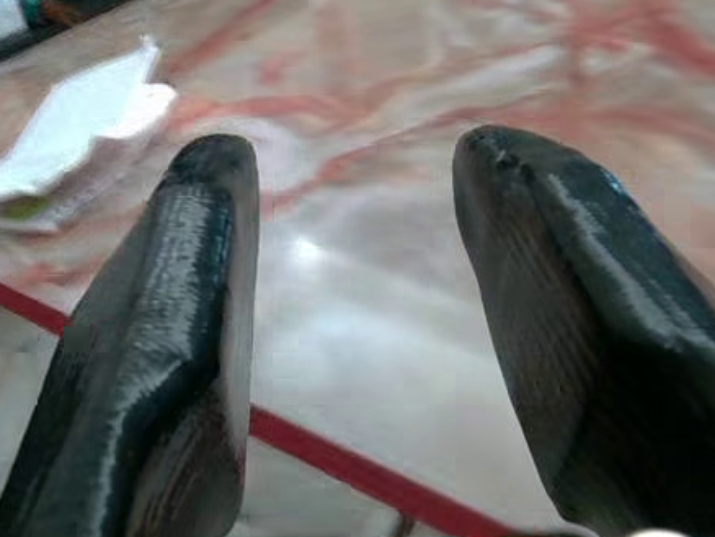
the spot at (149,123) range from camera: 0.295 m
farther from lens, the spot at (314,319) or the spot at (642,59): The spot at (642,59)
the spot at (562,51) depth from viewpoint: 0.354 m
